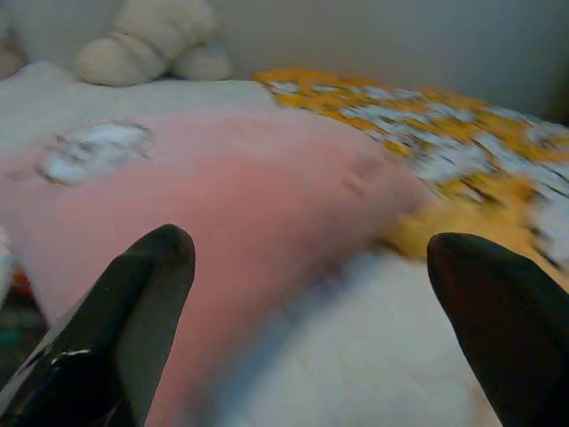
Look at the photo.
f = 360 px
Give me the range from the camera to the surface at [427, 164].
1. 605 millimetres
2. 77 millimetres
3. 304 millimetres
4. 152 millimetres
1.
What's the distance to the surface at [196, 140] from the camera position?
1. 293 millimetres
2. 142 millimetres
1.
Is the pale plush toy at [155, 40] farther from the camera than the surface at [59, 153], or is it the other way around?
1. the pale plush toy at [155, 40]
2. the surface at [59, 153]
1.
What's the distance between the pale plush toy at [155, 40] and the surface at [68, 232]?
1. 458 millimetres
2. 934 millimetres
3. 225 millimetres
4. 110 millimetres
2.
Checking: how far is the surface at [268, 211] from my camera right now?
1. 135 millimetres
2. 243 millimetres
3. 784 millimetres
4. 437 millimetres
2.
Say which is nearer to the lens: the surface at [68, 232] or the surface at [143, 136].
1. the surface at [68, 232]
2. the surface at [143, 136]
1.
Distance of the surface at [169, 333] from camera < 180 millimetres?
1. Yes
2. No
1.
Straight-line distance, the surface at [59, 153] to the surface at [268, 211]?
1. 87 millimetres
2. 170 millimetres
3. 334 millimetres
4. 44 millimetres
2.
